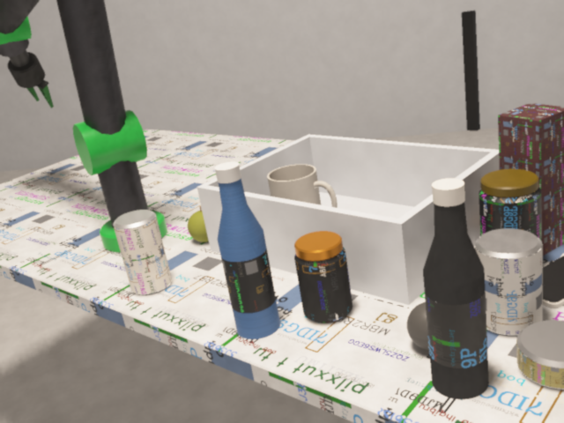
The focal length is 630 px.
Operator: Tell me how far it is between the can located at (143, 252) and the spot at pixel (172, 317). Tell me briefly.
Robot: roughly 11.5 centimetres
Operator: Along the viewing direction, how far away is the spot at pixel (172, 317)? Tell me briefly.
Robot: About 91.1 centimetres from the camera.
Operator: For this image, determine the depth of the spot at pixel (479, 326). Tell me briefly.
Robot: It's 63.2 centimetres away.
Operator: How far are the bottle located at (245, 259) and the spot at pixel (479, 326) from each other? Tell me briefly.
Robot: roughly 29.2 centimetres
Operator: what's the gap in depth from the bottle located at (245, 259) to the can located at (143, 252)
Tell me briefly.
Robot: The can located at (143, 252) is farther by 17.5 centimetres.
